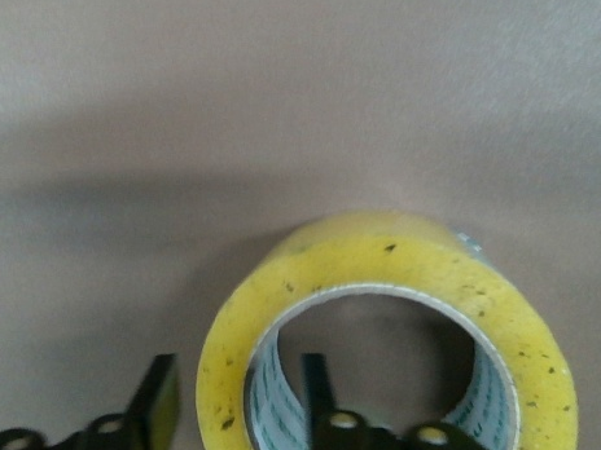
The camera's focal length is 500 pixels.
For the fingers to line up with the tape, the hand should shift 8.0 centimeters to the right.
